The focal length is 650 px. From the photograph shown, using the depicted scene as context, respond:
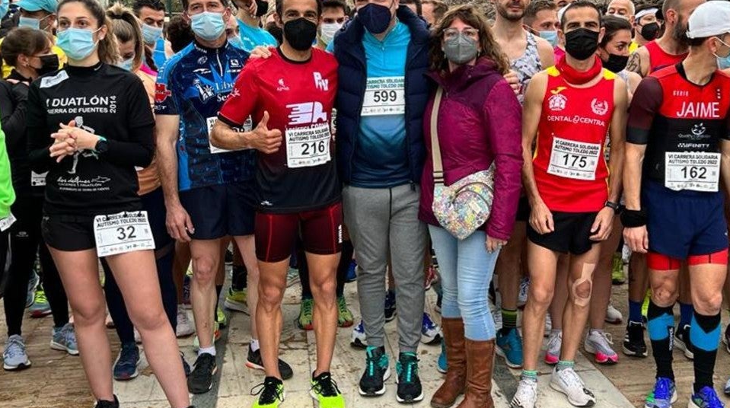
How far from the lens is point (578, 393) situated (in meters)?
3.52

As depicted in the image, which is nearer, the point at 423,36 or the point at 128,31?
the point at 423,36

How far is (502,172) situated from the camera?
314 cm

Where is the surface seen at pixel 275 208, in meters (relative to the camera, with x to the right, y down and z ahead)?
(-0.46, 0.03, 3.36)

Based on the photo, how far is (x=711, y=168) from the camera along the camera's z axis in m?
3.24

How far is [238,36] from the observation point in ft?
14.3

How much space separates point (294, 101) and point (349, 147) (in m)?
0.38

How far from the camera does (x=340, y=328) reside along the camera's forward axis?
15.6ft

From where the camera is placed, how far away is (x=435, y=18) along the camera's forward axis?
564 cm

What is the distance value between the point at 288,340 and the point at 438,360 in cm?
109

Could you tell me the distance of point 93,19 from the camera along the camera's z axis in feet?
10.2

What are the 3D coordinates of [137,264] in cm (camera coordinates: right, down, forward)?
(-107, 28, 312)

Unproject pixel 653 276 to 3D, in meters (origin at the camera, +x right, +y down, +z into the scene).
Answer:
(1.54, 0.39, 3.42)

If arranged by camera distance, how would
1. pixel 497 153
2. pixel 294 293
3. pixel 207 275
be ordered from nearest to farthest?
pixel 497 153 → pixel 207 275 → pixel 294 293

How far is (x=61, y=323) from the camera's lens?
4430 mm

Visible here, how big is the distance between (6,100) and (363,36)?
196cm

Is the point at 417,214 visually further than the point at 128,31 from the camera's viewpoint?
No

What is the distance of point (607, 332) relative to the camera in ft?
14.9

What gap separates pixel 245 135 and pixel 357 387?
5.38 ft

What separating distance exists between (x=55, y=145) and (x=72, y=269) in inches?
24.1

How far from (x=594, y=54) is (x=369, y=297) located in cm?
177

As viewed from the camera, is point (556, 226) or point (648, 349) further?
point (648, 349)

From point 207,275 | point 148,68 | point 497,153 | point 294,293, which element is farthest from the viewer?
point 294,293
